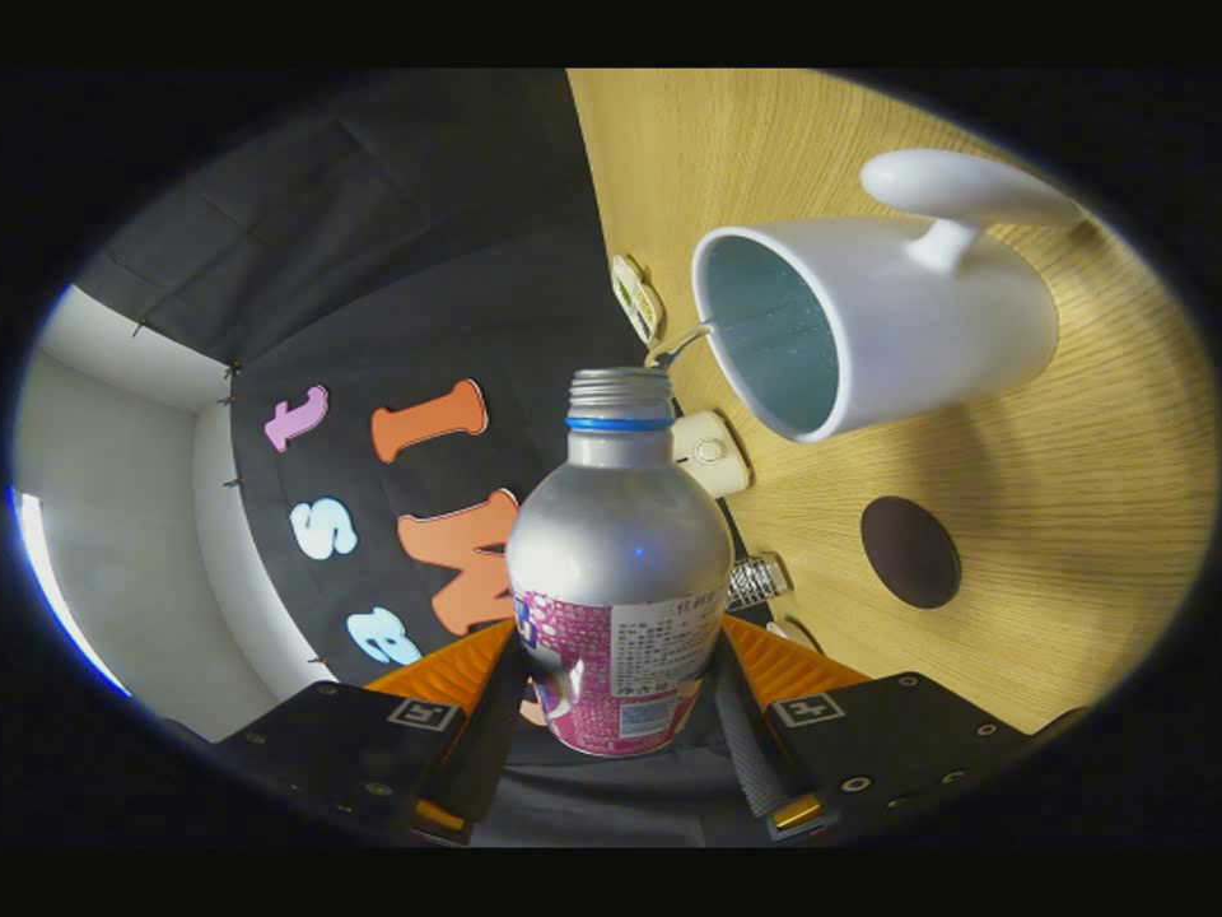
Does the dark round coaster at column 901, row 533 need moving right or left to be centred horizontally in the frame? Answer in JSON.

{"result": "left"}

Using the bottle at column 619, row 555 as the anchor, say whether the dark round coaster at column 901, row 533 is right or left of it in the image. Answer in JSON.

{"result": "right"}

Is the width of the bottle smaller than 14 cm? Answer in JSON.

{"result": true}

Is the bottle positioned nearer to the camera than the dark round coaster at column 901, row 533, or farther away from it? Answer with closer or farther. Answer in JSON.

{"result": "closer"}

